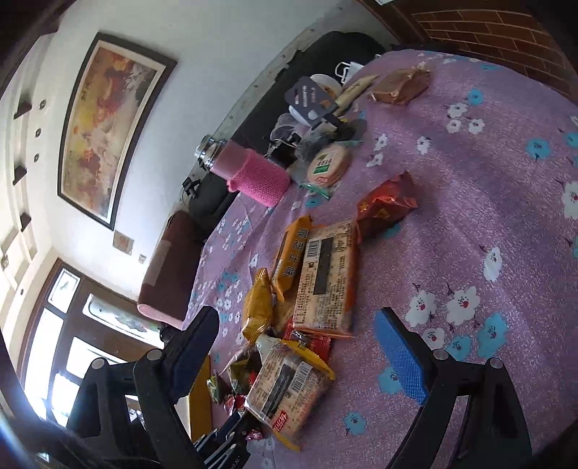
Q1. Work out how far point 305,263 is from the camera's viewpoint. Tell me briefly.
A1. 232 millimetres or so.

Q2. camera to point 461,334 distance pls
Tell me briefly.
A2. Close to 107 millimetres.

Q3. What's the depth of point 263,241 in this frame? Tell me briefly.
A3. 377 millimetres from the camera.

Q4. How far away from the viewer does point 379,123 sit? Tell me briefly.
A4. 267 millimetres, roughly.

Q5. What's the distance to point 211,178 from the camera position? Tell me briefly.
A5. 1516 millimetres, roughly.

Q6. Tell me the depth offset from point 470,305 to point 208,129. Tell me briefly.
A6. It's 1328 millimetres farther away.

